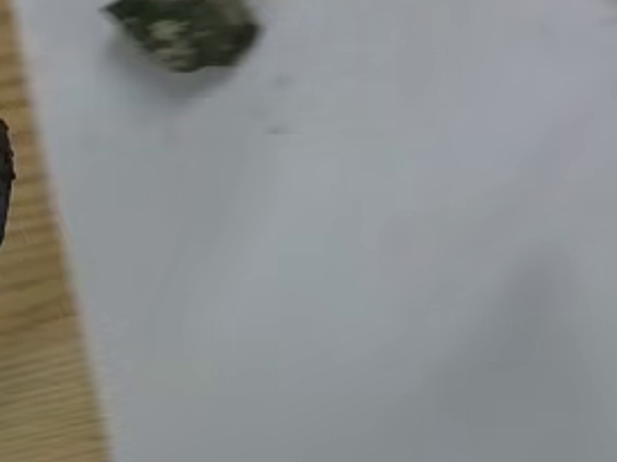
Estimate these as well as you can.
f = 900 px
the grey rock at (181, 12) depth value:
16 centimetres.
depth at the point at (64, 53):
18 centimetres.
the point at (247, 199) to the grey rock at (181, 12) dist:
4 centimetres.
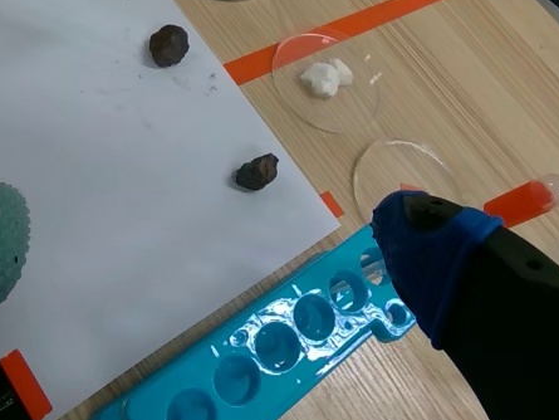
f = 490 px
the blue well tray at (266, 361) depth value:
26 centimetres.
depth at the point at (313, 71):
36 centimetres.
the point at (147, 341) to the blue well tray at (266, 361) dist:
6 centimetres.
